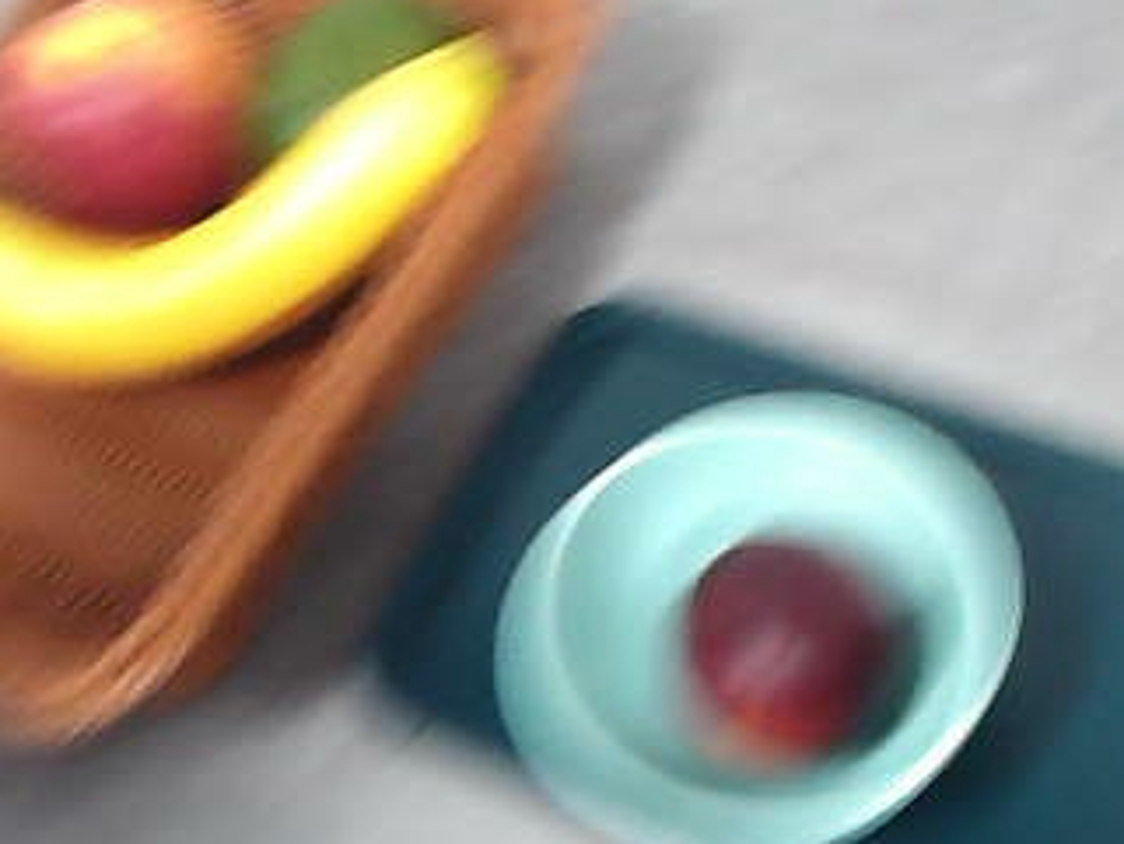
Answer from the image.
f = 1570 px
[request] Which way, right or left in the image, would the plum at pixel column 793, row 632 be shoved if the banana were pushed straight into it?
[reply] Right.
[request] If this picture were projected onto a translucent screen, which side would the plum be on for someone watching from behind it: left or right?
[reply] Left.
[request] Which of the plum or the banana sits with a smaller gap to the image's upper border?
[reply] The banana.
[request] Which direction, right or left, would you tug the banana to get it farther from the middle of the image?
[reply] Left.
